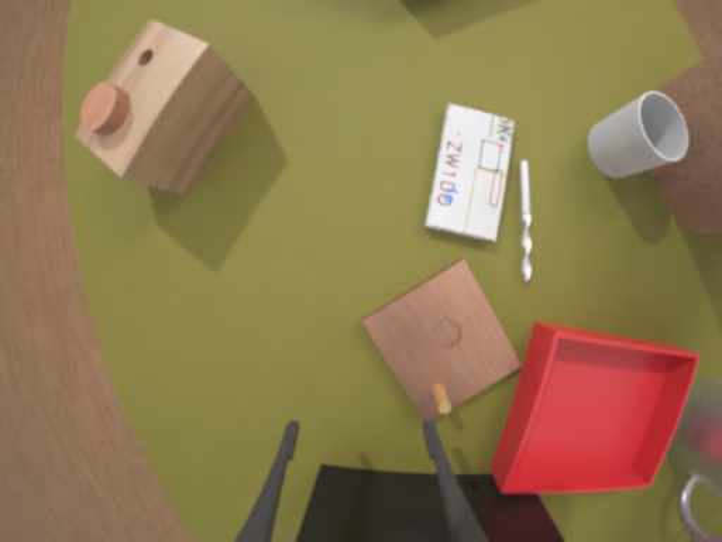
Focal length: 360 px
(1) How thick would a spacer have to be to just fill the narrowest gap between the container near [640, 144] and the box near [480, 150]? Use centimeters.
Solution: Approx. 5.3 cm
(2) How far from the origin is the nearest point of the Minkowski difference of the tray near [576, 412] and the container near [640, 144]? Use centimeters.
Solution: Approx. 9.2 cm
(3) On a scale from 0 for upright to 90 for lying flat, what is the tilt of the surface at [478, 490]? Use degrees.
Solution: Approx. 2°
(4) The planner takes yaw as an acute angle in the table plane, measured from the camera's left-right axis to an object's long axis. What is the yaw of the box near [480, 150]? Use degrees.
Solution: Approx. 78°
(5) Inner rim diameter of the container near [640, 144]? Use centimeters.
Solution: Approx. 3.4 cm
